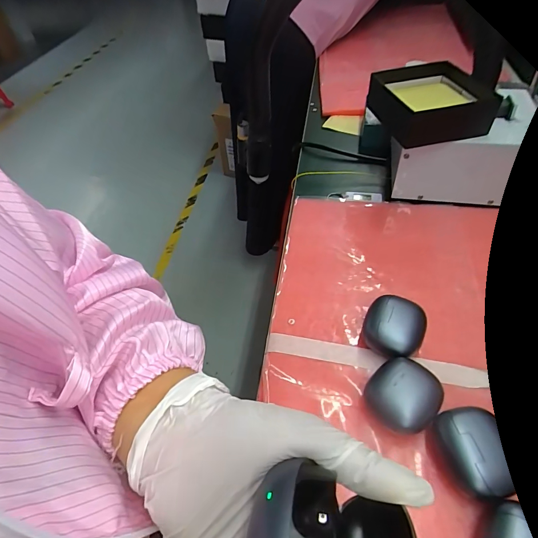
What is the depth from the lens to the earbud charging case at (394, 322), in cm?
31.6
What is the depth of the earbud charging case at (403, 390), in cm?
27.4
